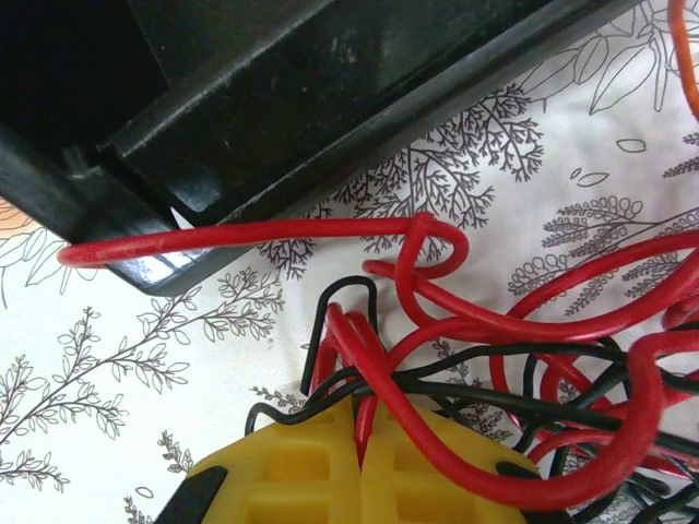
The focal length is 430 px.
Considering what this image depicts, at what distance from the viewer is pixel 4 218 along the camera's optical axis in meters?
0.124

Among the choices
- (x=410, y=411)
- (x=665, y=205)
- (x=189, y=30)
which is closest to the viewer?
(x=410, y=411)

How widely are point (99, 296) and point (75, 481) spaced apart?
0.050 m

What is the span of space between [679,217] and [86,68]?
0.120 m

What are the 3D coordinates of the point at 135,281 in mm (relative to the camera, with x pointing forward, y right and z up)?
(74, -38, -3)

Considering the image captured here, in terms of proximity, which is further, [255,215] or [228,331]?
[228,331]

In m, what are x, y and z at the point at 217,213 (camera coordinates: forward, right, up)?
(0.072, -0.023, 0.008)

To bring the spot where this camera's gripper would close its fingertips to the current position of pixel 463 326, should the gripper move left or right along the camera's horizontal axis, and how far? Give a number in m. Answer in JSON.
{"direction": "right", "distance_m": 0.019}

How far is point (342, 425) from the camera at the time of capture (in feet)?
0.253

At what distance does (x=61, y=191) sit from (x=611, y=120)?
0.103 meters

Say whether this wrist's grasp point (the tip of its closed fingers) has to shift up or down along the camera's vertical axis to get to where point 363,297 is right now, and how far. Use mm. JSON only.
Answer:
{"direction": "up", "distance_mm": 26}

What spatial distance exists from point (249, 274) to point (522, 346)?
0.064m

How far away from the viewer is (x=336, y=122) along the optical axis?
68mm

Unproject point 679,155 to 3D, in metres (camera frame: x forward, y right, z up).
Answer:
(0.086, 0.067, 0.022)

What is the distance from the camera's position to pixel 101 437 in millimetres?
112

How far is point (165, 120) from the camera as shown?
63mm

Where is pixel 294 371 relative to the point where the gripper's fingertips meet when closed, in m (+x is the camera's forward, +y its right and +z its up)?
(0.007, -0.016, 0.008)

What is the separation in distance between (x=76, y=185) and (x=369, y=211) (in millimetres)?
59

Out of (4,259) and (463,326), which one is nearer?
(463,326)

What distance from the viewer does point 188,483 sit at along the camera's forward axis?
0.199 ft

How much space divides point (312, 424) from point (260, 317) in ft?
0.113

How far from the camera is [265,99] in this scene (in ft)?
0.210

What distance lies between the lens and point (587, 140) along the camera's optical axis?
0.090 meters

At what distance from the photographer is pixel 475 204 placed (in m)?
0.094

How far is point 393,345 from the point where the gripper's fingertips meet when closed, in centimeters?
1.7

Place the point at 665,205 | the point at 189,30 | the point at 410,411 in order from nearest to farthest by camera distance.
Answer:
the point at 410,411, the point at 665,205, the point at 189,30
